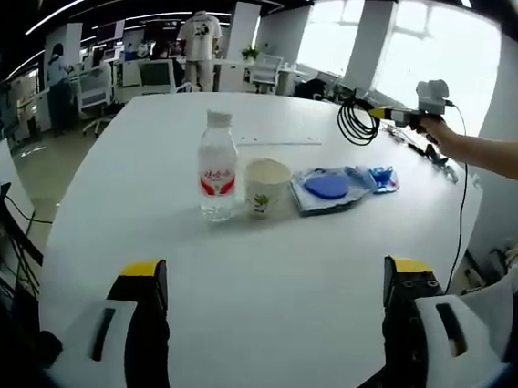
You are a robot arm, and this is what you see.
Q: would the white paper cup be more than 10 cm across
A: nope
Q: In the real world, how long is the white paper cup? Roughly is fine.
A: about 9 cm
